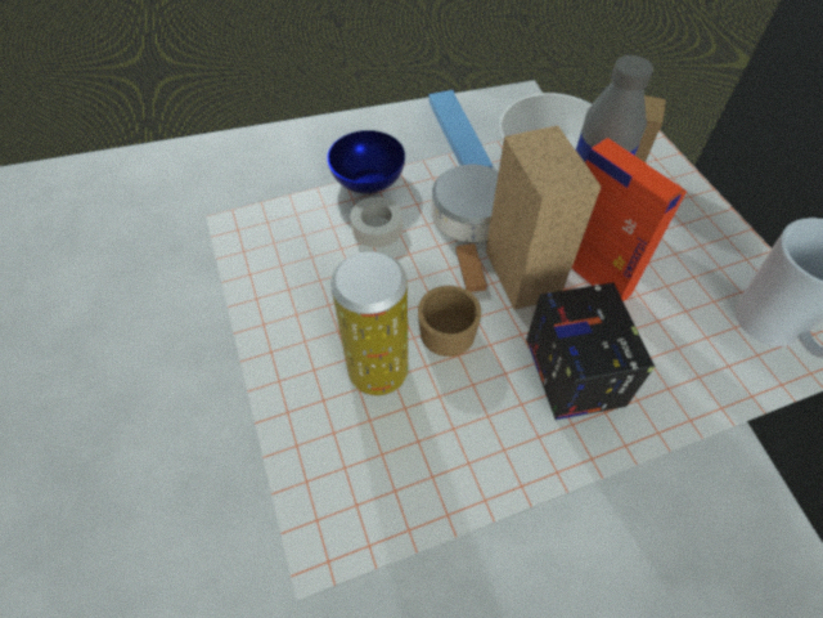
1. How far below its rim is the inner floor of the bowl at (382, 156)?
1.4 in
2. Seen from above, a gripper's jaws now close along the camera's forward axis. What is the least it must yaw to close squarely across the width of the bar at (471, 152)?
74 degrees
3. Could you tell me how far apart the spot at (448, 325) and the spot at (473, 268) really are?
2.7 in
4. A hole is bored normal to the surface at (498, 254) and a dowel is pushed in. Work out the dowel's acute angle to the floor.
0 degrees
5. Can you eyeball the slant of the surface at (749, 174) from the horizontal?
90 degrees
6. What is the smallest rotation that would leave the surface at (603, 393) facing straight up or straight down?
90 degrees
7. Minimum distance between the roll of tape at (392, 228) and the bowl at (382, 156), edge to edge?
0.2 in
